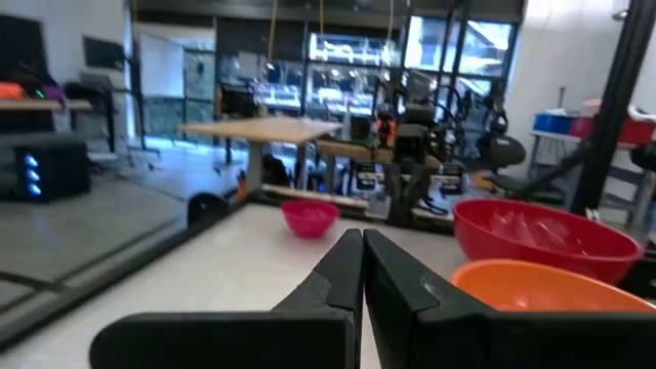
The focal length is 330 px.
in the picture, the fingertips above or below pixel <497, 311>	above
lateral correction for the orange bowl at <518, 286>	right
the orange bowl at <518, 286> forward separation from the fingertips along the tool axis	0.23 metres
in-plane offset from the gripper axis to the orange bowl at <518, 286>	right 0.21 metres, down 0.19 metres
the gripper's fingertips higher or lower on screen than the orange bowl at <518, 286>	higher
